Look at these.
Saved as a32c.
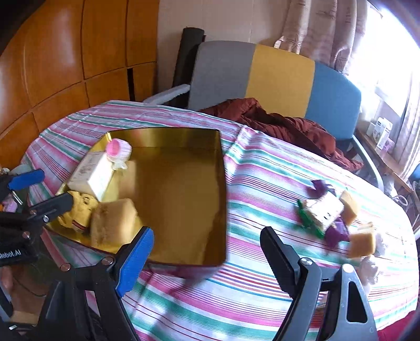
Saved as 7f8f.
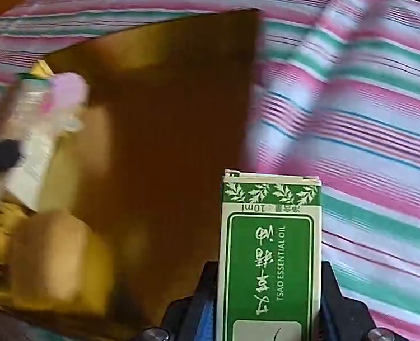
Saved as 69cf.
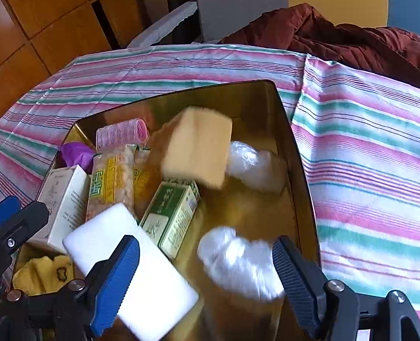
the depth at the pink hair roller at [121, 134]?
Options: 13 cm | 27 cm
27 cm
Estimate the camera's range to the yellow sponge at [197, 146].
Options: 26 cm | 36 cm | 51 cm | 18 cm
18 cm
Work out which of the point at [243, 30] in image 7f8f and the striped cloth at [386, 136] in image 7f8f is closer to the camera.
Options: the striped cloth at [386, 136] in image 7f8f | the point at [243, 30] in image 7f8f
the striped cloth at [386, 136] in image 7f8f
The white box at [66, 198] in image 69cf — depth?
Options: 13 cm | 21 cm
21 cm
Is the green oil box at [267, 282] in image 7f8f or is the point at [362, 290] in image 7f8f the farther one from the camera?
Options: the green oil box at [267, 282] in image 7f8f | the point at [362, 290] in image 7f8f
the point at [362, 290] in image 7f8f
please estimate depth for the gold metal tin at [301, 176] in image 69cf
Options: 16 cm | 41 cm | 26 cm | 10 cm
16 cm
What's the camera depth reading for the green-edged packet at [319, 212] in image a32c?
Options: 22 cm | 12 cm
22 cm
